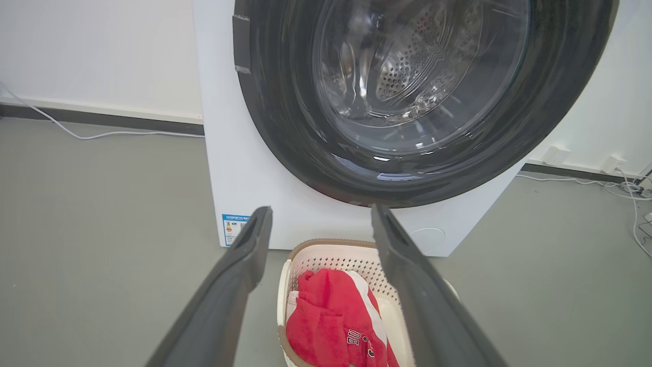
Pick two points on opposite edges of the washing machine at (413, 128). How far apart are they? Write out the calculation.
Actual size ≈ 53.4 cm
Opposite edges: (205, 128), (553, 128)
Size in the image = 553 − 205 = 348 px
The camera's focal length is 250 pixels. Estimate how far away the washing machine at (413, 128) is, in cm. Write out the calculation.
Depth = focal length × actual size ÷ size in the image = 250 × 53.4 ÷ 348 = 38.4 cm
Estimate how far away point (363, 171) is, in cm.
42.7
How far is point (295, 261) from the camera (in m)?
0.451
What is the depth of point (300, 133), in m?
0.383
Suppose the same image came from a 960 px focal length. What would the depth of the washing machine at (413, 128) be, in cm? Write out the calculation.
Depth = focal length × actual size ÷ size in the image = 960 × 53.4 ÷ 348 = 147.3 cm
